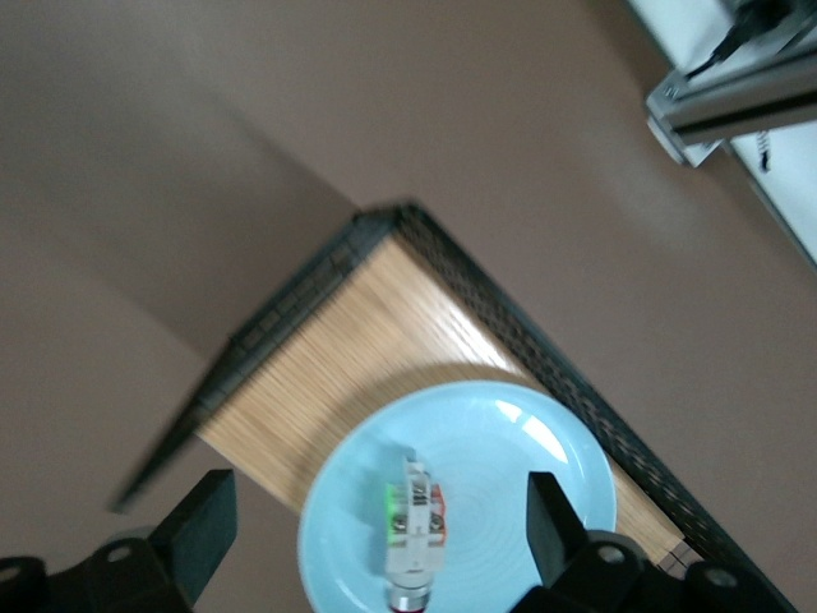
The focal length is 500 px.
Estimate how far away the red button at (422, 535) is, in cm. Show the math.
Actual span ≈ 3.3 cm
Edge pixels: (388, 534), (445, 536)
Span in pixels = √((445 - 388)² + (536 - 534)²) = 57 px
Distance from the camera = focal length × actual span / span in pixels = 500 × 3.3 / 57 = 28.9 cm
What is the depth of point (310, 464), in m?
0.274
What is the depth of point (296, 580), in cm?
45.8
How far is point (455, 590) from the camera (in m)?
0.303
